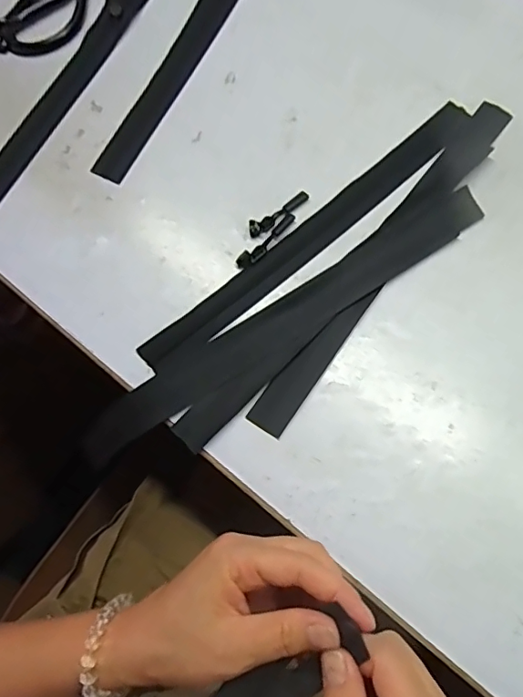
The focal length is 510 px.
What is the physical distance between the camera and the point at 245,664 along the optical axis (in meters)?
0.24

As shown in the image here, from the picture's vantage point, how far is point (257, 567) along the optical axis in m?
0.26

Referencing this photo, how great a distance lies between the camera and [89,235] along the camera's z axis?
459 mm

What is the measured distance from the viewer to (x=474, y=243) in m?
0.42

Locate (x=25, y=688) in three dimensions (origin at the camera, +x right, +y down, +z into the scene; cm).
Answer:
(-13.0, 19.0, 28.2)

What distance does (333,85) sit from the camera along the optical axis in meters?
0.49

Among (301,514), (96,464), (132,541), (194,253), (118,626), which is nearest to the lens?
(118,626)

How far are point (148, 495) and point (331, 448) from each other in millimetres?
223

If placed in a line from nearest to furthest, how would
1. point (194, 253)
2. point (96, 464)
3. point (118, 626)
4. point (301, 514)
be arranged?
point (118, 626)
point (301, 514)
point (96, 464)
point (194, 253)

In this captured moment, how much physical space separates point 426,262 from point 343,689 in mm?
319

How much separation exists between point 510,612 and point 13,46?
0.65 meters

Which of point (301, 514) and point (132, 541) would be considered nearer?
point (301, 514)

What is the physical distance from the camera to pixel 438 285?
416 millimetres

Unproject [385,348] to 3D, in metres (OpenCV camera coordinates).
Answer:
(0.100, 0.001, 0.402)

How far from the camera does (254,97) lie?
0.50 metres

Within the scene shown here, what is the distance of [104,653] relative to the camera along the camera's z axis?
268 mm

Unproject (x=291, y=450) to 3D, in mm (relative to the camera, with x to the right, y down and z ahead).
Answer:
(23, 79, 385)

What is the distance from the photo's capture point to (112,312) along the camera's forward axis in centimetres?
43.2

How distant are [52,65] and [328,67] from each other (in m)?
0.26

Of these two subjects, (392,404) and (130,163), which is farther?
(130,163)

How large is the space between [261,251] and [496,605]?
12.85 inches

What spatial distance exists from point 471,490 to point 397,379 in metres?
0.10

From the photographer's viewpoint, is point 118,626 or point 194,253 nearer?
point 118,626
